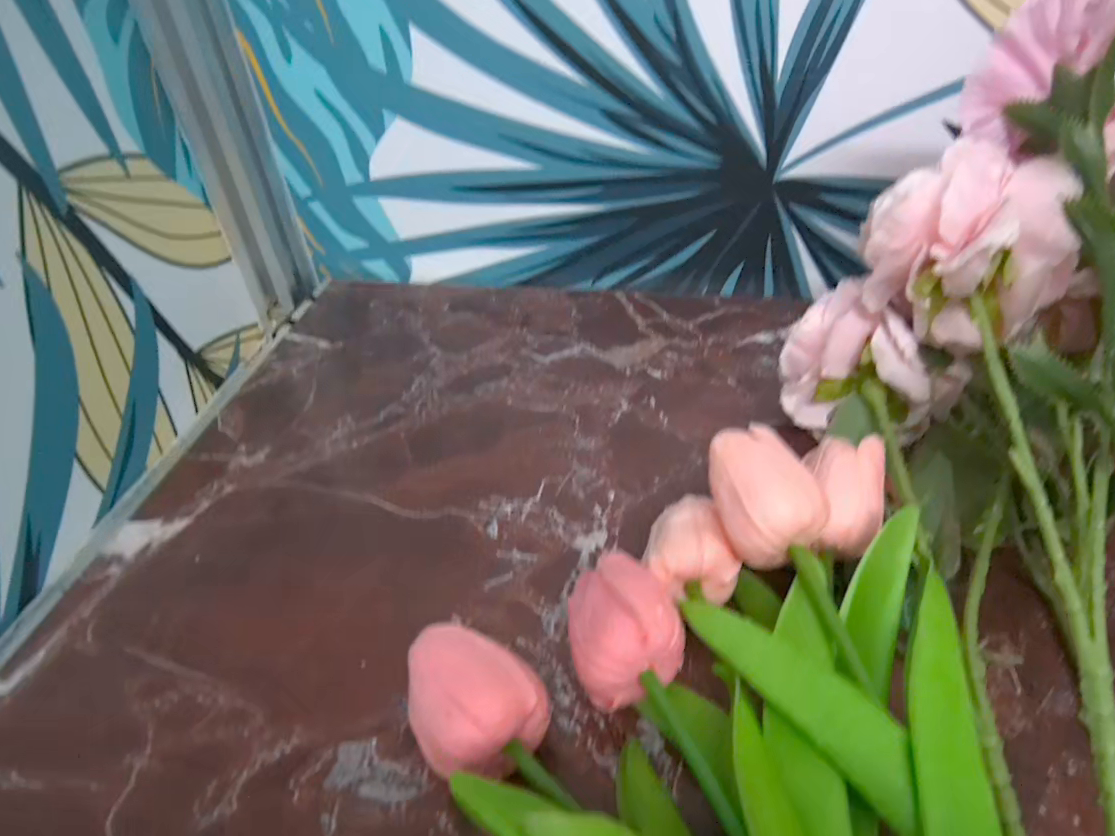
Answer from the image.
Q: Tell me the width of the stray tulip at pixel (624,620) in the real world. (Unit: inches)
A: 1.3
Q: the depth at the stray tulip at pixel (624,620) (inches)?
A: 7.7
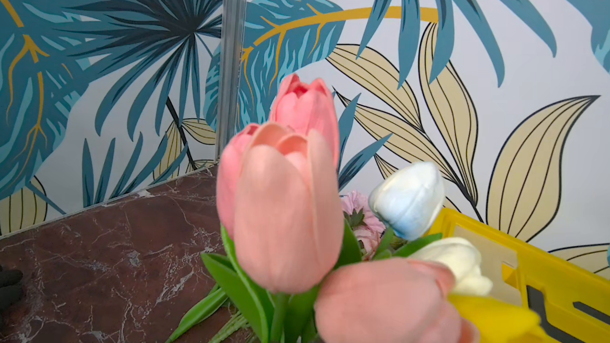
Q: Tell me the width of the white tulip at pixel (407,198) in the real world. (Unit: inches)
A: 1.5
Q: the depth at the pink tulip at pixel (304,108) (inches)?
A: 5.0
